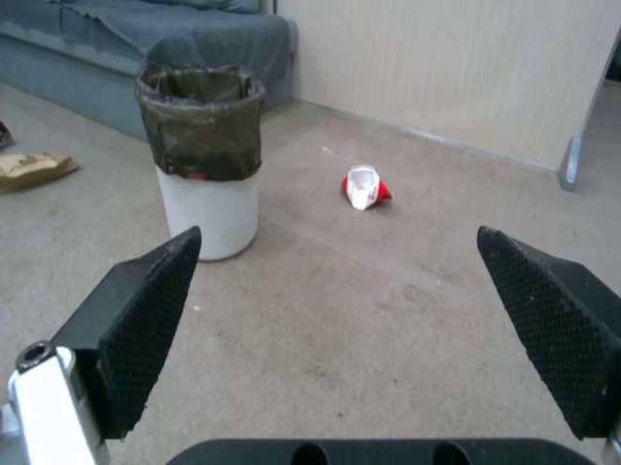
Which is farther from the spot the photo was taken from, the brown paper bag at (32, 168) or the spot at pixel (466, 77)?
the spot at pixel (466, 77)

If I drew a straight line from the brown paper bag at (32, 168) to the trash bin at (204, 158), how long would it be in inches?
24.4 inches

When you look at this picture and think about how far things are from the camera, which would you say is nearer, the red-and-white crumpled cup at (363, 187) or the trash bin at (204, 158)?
the trash bin

